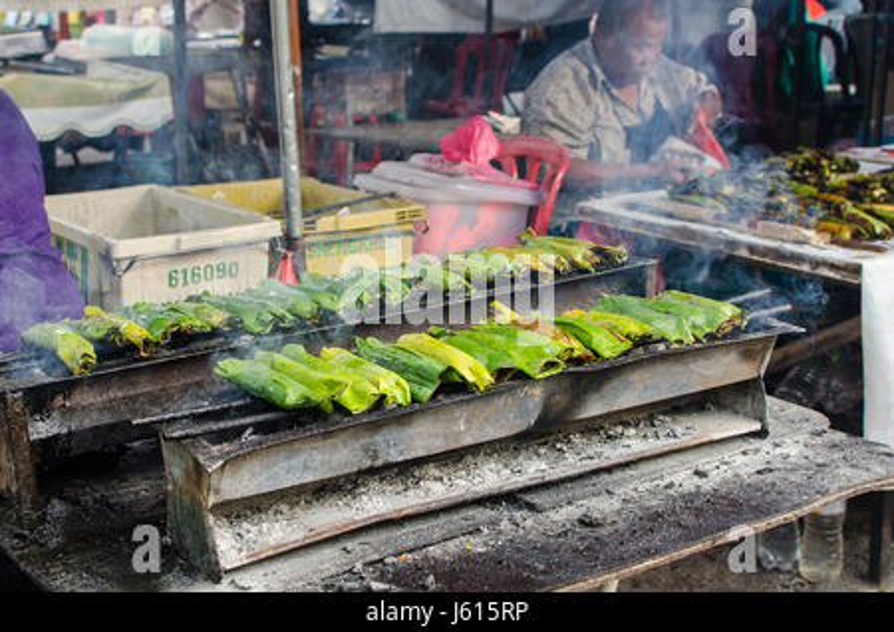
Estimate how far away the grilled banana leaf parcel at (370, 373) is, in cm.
248.9
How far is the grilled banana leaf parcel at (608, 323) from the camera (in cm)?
296.3
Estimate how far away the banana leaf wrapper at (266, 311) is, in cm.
306.8
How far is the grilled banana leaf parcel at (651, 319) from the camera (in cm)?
306.9
